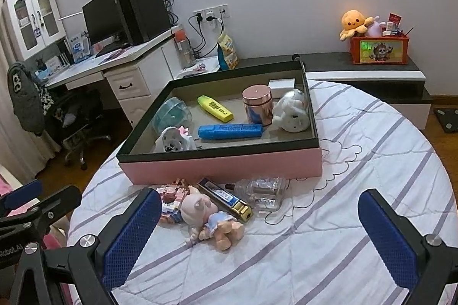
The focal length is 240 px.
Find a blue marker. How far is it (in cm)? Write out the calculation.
Location: (210, 132)
Opposite edges: (198, 132), (262, 131)
Apparent size = sqrt((262 - 198)^2 + (132 - 131)^2) = 64 px
Real size: about 10.1 cm
Distance = focal length * real size / apparent size = 240 * 10.1 / 64 = 37.9 cm
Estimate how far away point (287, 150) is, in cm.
25.4
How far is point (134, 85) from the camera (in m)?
1.178
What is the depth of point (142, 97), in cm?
122.4
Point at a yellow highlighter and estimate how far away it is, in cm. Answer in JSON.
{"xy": [208, 104], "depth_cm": 42.5}
